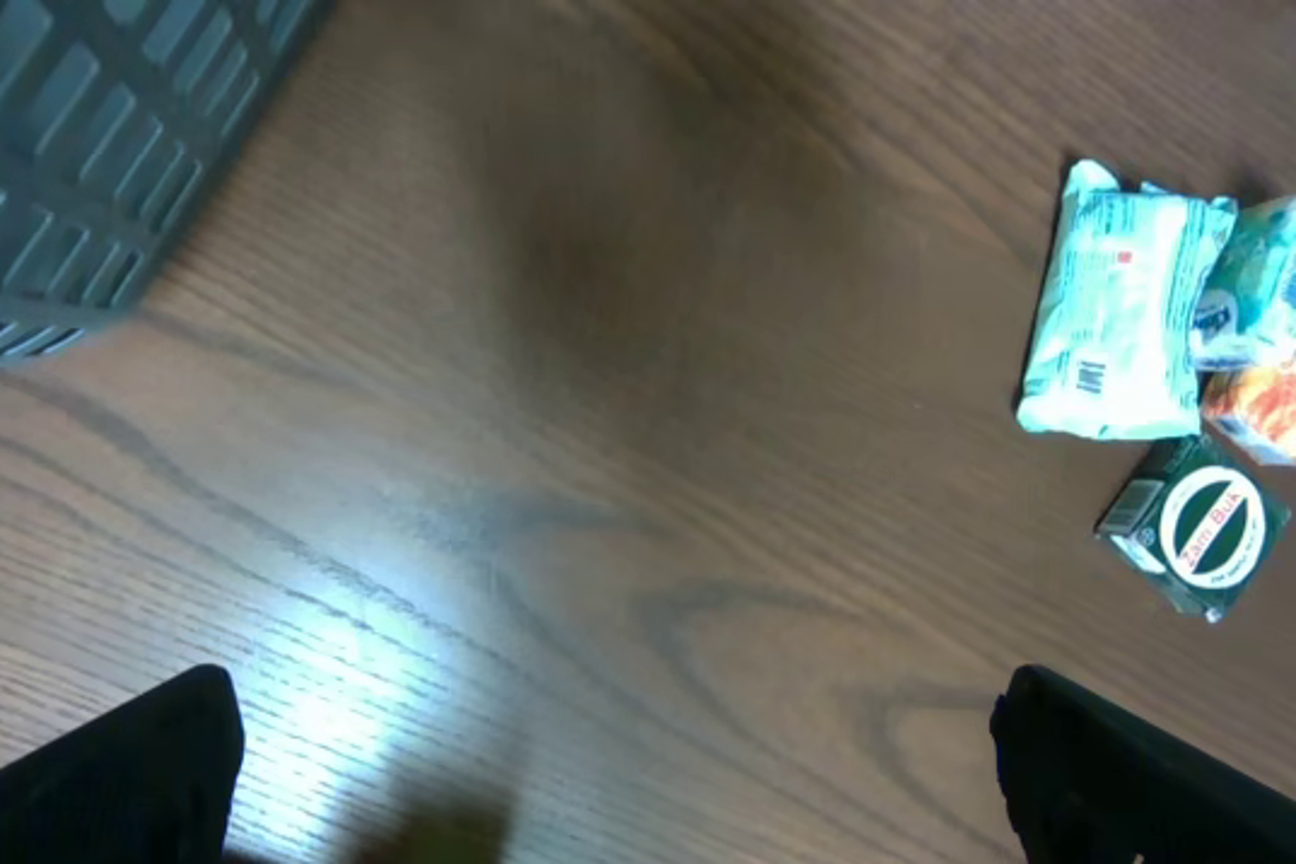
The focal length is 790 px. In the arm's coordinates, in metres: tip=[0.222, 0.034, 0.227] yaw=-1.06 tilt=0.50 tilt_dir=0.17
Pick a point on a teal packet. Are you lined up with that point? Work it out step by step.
Teal packet: at (1289, 237)
Spot straight below the gripper: (509, 521)
Error right in the picture ~ 0.326 m
Error up in the picture ~ 0.123 m
Picture right, in the arm's axes = (cos(yaw), sin(yaw)) = (cos(-1.06), sin(-1.06)) = (0.489, -0.872)
Picture up, in the arm's axes = (-sin(yaw), cos(yaw)) = (0.872, 0.489)
Move = error right * picture right + error up * picture up = 0.326 * (0.489, -0.872) + 0.123 * (0.872, 0.489) = (0.267, -0.224) m
New position = tip + move = (0.222, 0.034) + (0.267, -0.224) = (0.489, -0.190) m
Length of the move = sqrt(0.267**2 + (-0.224)**2) = 0.349 m
Lined up (within 0.02 m)? 0.349 >= 0.02, so no
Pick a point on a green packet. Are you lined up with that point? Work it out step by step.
Green packet: at (1193, 520)
Spot straight below the gripper: (509, 521)
Error right in the picture ~ 0.308 m
Error up in the picture ~ 0.000 m
Picture right, in the arm's axes = (cos(yaw), sin(yaw)) = (cos(-1.06), sin(-1.06)) = (0.489, -0.872)
Picture up, in the arm's axes = (-sin(yaw), cos(yaw)) = (0.872, 0.489)
Move = error right * picture right + error up * picture up = 0.308 * (0.489, -0.872) + 0.000 * (0.872, 0.489) = (0.151, -0.269) m
New position = tip + move = (0.222, 0.034) + (0.151, -0.269) = (0.373, -0.235) m
Length of the move = sqrt(0.151**2 + (-0.269)**2) = 0.308 m
Lined up (within 0.02 m)? 0.308 >= 0.02, so no
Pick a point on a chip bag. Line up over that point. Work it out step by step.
Chip bag: at (1113, 389)
Spot straight below the gripper: (509, 521)
Error right in the picture ~ 0.262 m
Error up in the picture ~ 0.058 m
Picture right, in the arm's axes = (cos(yaw), sin(yaw)) = (cos(-1.06), sin(-1.06)) = (0.489, -0.872)
Picture up, in the arm's axes = (-sin(yaw), cos(yaw)) = (0.872, 0.489)
Move = error right * picture right + error up * picture up = 0.262 * (0.489, -0.872) + 0.058 * (0.872, 0.489) = (0.179, -0.200) m
New position = tip + move = (0.222, 0.034) + (0.179, -0.200) = (0.401, -0.166) m
Length of the move = sqrt(0.179**2 + (-0.200)**2) = 0.268 m
Lined up before the move (within 0.02 m)? 0.268 >= 0.02, so no
